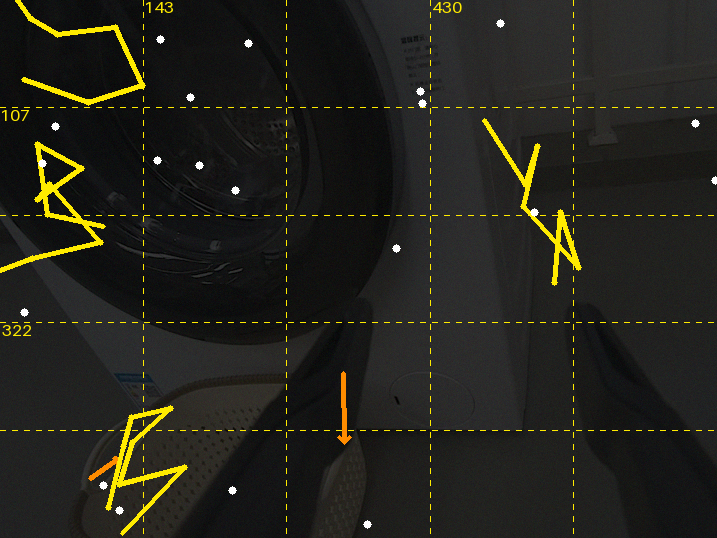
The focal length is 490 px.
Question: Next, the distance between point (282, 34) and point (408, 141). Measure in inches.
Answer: 5.2 inches

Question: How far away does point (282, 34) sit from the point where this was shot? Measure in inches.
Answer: 14.9 inches

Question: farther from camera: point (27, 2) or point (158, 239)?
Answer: point (158, 239)

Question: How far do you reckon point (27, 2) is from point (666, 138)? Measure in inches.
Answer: 48.0 inches

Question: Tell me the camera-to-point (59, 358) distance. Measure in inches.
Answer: 45.1 inches

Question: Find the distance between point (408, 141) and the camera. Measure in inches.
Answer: 16.8 inches

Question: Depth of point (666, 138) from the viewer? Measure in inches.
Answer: 42.5 inches

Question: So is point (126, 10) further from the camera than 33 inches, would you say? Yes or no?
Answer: no

